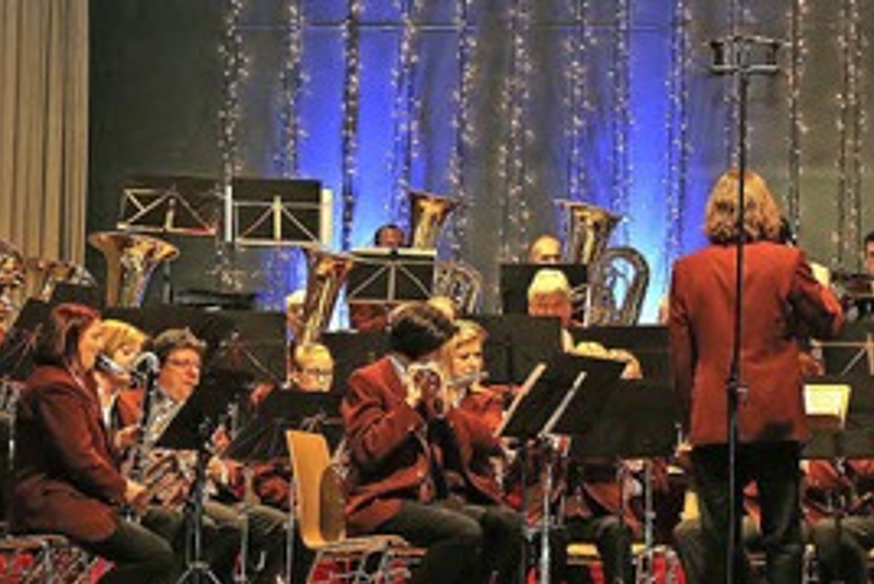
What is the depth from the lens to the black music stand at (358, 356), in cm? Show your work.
Opposite edges: (322, 342), (386, 342)
Physical size parallel to the image plane ≈ 25.6 cm
Apparent size = 386 − 322 = 64 px
Focal length ≈ 2790 px
Distance from the camera = focal length × physical size / apparent size = 2790 × 25.6 / 64 = 1116.0 cm
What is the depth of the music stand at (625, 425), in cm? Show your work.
Opposite edges: (571, 438), (680, 438)
Physical size parallel to the image plane ≈ 38.4 cm
Apparent size = 680 − 571 = 109 px
Distance from the camera = focal length × physical size / apparent size = 2790 × 38.4 / 109 = 982.9 cm
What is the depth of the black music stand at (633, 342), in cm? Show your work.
Opposite edges: (571, 337), (669, 337)
Physical size parallel to the image plane ≈ 37.7 cm
Apparent size = 669 − 571 = 98 px
Distance from the camera = focal length × physical size / apparent size = 2790 × 37.7 / 98 = 1073.3 cm
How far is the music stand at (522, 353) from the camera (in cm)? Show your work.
Opposite edges: (483, 349), (564, 349)
Physical size parallel to the image plane ≈ 31.2 cm
Apparent size = 564 − 483 = 81 px
Distance from the camera = focal length × physical size / apparent size = 2790 × 31.2 / 81 = 1074.7 cm
